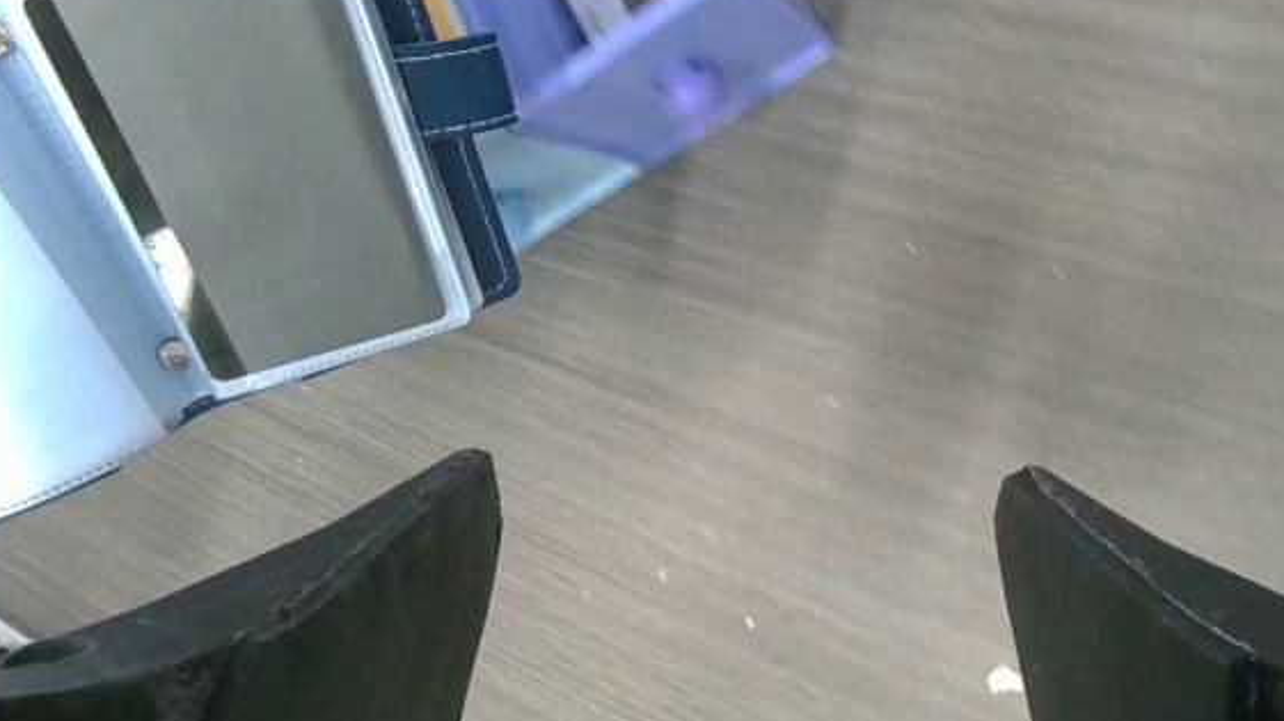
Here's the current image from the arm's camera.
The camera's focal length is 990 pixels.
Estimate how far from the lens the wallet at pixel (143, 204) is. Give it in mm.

That's 199 millimetres.

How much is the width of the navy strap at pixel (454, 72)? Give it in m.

Looks like 0.02 metres.

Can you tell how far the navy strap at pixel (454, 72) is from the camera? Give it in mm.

210 millimetres or so.

